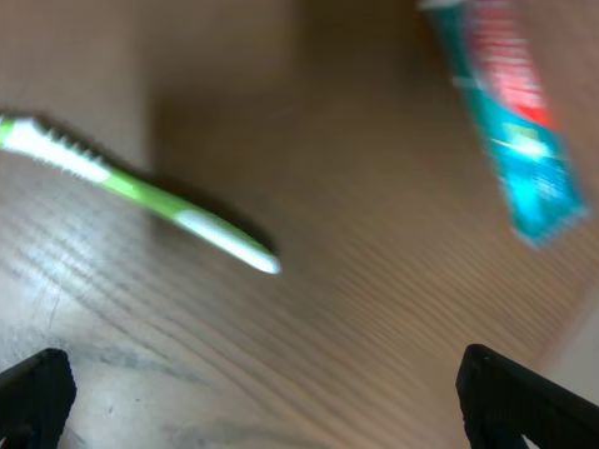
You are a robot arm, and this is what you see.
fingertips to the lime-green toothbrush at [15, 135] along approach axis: 82 millimetres
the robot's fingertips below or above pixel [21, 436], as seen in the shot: Above
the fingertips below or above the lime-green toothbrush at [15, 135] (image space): Below
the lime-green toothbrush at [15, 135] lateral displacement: Left by 91 millimetres
